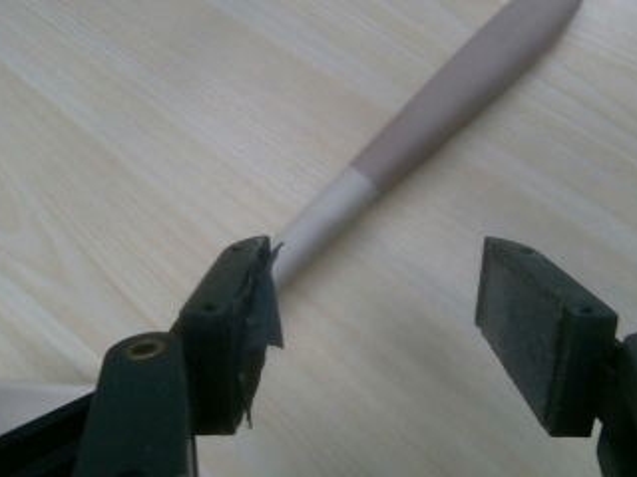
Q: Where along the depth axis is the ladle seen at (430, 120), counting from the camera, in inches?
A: 6.5 in
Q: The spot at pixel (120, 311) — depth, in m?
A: 0.163 m
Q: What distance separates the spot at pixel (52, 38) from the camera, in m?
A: 0.211 m
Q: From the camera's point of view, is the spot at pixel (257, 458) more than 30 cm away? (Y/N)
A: N
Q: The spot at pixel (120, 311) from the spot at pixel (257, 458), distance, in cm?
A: 7.3 cm
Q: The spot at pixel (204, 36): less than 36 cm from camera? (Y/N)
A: Y
